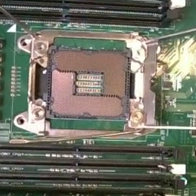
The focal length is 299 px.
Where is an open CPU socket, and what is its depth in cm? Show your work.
Pixel: (81, 85)
Edges: (28, 82), (149, 87)
Size in the image = √((149 − 28)² + (87 − 82)²) = 121 px
Real size ≈ 8.5 cm
Distance from the camera = focal length × real size / size in the image = 299 × 8.5 / 121 = 21.0 cm
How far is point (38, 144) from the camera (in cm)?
21.0
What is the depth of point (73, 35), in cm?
21.6
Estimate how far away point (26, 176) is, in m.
0.21
